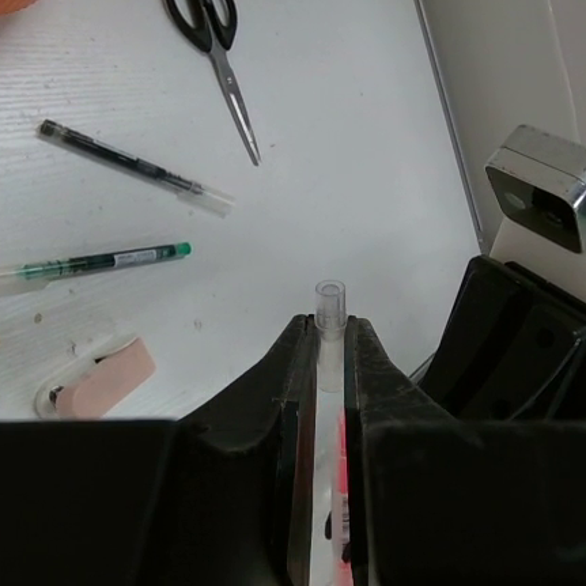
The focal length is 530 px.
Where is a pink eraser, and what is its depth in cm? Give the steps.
Pixel: (84, 400)
Edge pixels: (93, 368), (117, 401)
Apparent span = sqrt((117 - 93)**2 + (401 - 368)**2) = 41 px
Real span ~ 2.3 cm
Depth = focal length * real span / apparent span = 530 * 2.3 / 41 = 29.7 cm
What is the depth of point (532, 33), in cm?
69.0
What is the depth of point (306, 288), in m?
0.479
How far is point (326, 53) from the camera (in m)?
0.540
